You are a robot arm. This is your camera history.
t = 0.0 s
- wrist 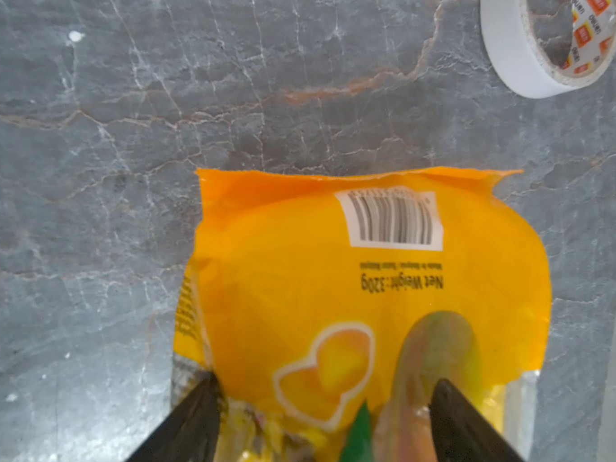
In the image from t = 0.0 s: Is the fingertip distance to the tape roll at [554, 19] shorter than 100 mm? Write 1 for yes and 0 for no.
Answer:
0
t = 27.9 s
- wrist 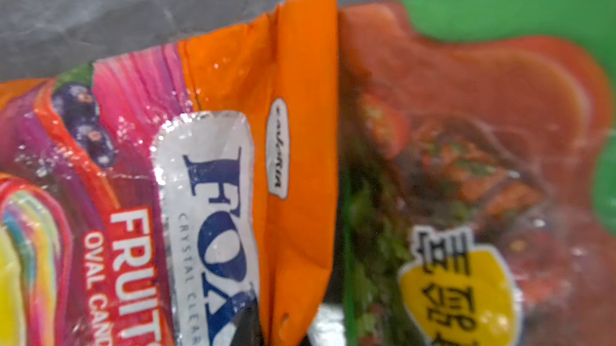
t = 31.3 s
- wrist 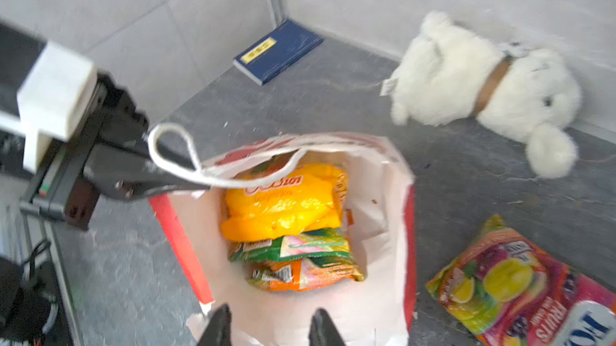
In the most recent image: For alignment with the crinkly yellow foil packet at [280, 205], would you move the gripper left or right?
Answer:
right
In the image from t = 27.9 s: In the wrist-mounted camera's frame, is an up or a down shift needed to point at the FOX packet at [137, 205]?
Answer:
up
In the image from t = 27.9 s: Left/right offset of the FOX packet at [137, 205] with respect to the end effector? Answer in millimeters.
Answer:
left 36
